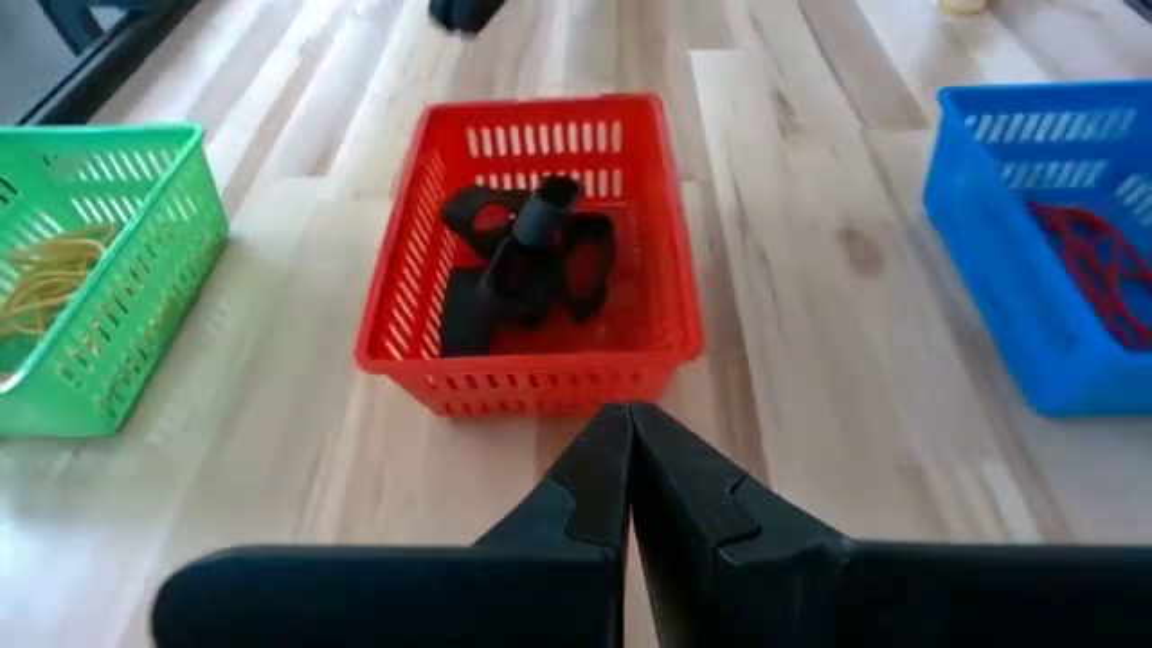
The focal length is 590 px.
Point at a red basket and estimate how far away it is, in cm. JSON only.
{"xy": [562, 368], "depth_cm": 18.5}
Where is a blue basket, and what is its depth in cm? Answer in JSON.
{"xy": [1046, 144], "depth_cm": 27.5}
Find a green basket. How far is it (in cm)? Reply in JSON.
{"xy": [85, 173], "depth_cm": 29.1}
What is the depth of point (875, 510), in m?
0.206
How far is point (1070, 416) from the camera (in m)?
0.223
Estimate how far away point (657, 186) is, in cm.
24.7
